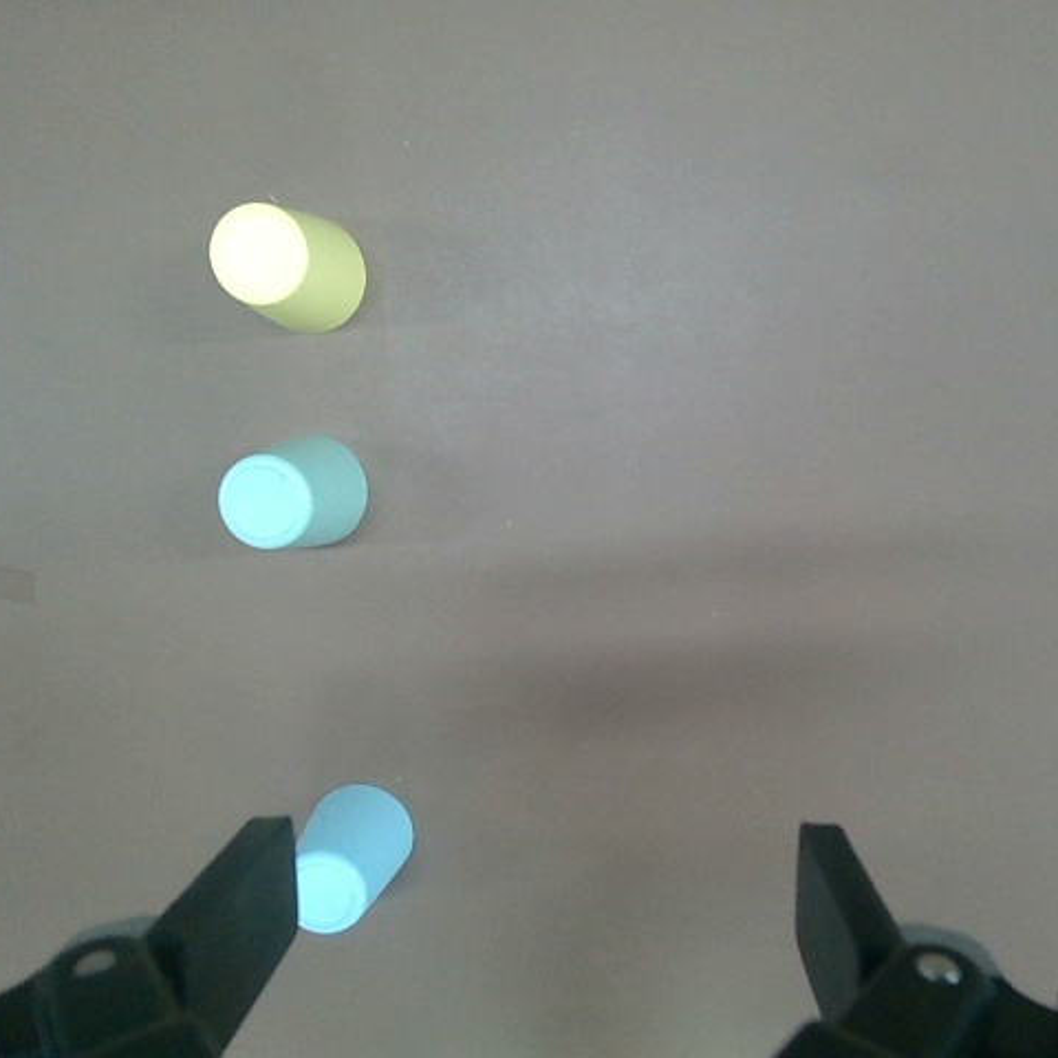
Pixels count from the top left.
If the camera turned away from the mint cup @ (294, 494) by mistake, from which edge of the view would the mint cup @ (294, 494) leave, right or left?
left
Where should a robot be, left or right of the mint cup @ (294, 494), to pull it away from the side edge of the picture it's nearest?
right
Sliding a ruler held flat across the picture from its top edge downward, which of the mint cup @ (294, 494) or the yellow plastic cup @ (285, 263) does the ruler reach first?
the yellow plastic cup
On a centred gripper, which side is a bumper pad against the yellow plastic cup @ (285, 263) least needed, left or right?
right
